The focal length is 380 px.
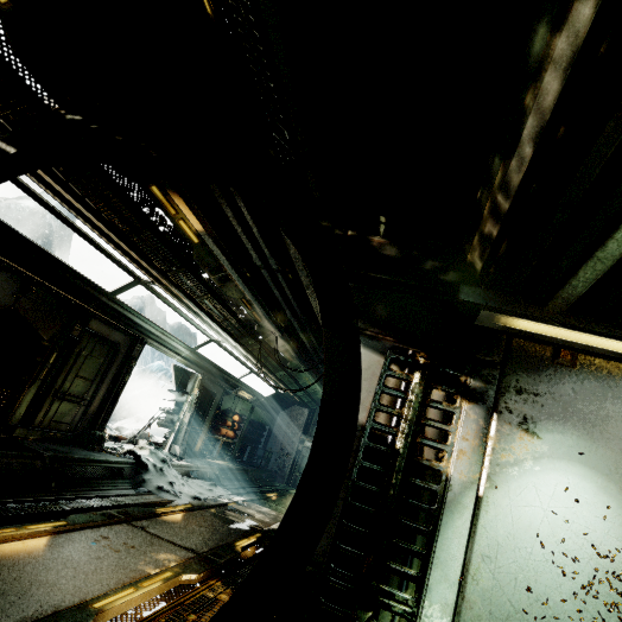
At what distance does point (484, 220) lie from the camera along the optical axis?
2.21m

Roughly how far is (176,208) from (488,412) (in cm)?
534

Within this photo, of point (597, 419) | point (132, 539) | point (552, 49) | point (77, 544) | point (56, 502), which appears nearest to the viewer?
point (552, 49)

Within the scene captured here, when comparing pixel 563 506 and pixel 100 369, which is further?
pixel 100 369

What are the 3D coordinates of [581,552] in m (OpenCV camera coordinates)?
(1.50, 1.34, 1.96)

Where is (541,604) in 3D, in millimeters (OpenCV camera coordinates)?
(1192, 1517, 1821)

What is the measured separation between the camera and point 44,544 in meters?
4.48

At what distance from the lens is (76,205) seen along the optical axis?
18.5 ft

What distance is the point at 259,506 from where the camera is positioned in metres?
11.3

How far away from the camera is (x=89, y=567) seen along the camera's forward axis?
4260mm

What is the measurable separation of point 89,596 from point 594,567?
4.35 m

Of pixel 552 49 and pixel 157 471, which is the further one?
pixel 157 471

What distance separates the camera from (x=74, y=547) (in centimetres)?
464

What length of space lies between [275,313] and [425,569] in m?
7.00

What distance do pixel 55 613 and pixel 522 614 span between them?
377cm

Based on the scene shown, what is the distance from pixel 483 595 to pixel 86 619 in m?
3.36

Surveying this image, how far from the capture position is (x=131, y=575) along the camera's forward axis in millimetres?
4399

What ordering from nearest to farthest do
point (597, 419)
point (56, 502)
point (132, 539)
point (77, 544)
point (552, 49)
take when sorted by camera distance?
point (552, 49)
point (597, 419)
point (77, 544)
point (132, 539)
point (56, 502)

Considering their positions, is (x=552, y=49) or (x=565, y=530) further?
(x=565, y=530)

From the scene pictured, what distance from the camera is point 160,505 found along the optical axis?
25.8ft

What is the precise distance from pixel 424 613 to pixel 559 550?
83cm

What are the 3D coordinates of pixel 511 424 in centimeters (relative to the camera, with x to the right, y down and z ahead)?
(126, 72, 230)

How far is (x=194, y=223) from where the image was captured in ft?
20.9
